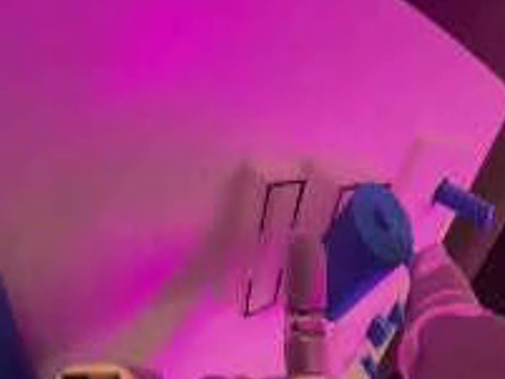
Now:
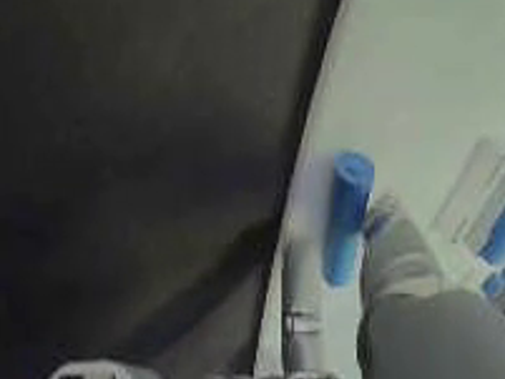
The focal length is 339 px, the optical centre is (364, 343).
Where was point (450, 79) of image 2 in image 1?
[105, 107]
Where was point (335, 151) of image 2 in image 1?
out of view
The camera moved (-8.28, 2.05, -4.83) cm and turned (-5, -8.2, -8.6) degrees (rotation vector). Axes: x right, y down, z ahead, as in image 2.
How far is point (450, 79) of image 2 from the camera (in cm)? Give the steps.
Same point in image 1: (105, 107)
Lens distortion: too large to triangulate
Estimated depth ≈ 11.6 cm
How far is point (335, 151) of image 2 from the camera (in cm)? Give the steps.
Same point in image 1: out of view, so can't triangulate
Estimated depth ≈ 11.0 cm
